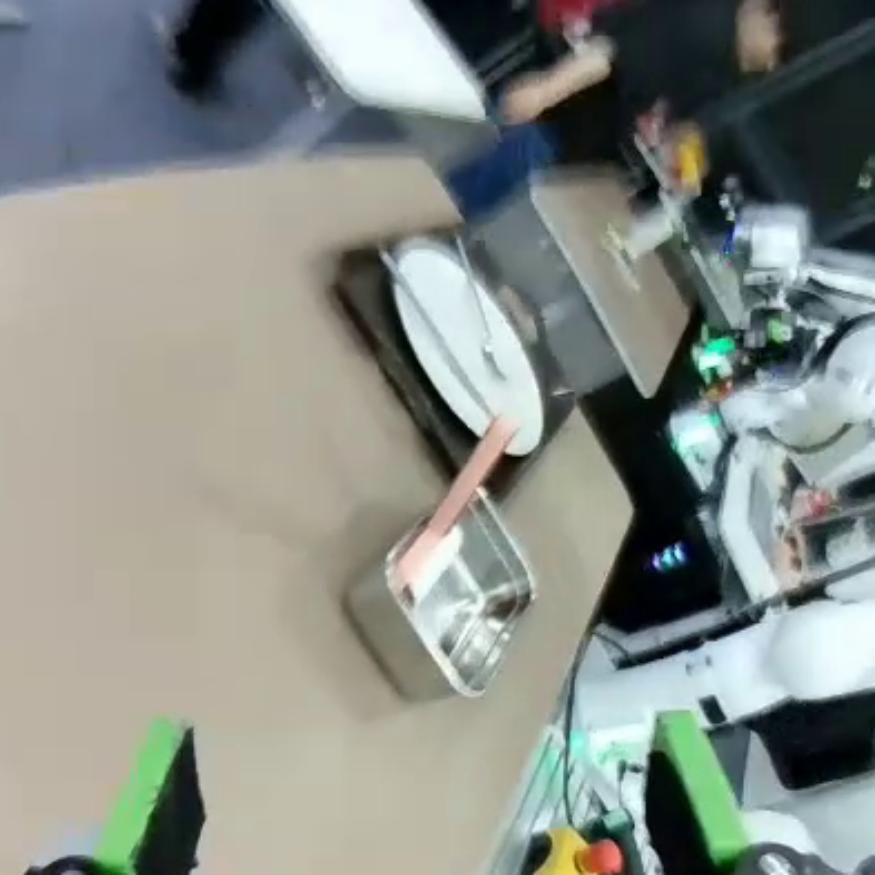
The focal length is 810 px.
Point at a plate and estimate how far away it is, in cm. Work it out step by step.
Position in the image: (430, 266)
Opposite edges: (403, 243), (532, 448)
Size in pixels = √((532 − 403)² + (448 − 243)²) = 242 px
Physical size ≈ 26.6 cm
Distance from the camera = focal length × physical size / size in pixels = 810 × 26.6 / 242 = 89.0 cm
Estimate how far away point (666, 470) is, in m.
2.017
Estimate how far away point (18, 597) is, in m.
0.383
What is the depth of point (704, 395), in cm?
241.1
